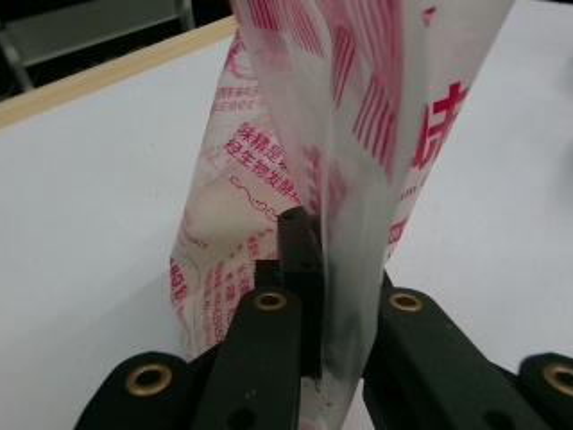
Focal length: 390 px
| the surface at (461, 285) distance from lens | 20 centimeters |
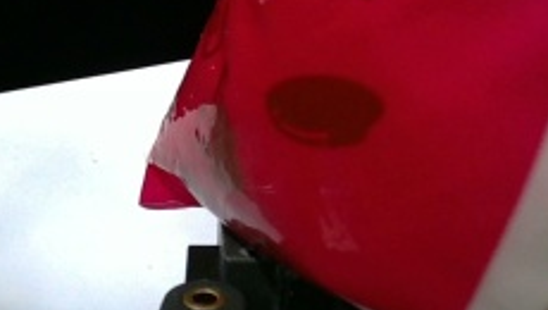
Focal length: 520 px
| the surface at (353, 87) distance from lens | 6 centimeters |
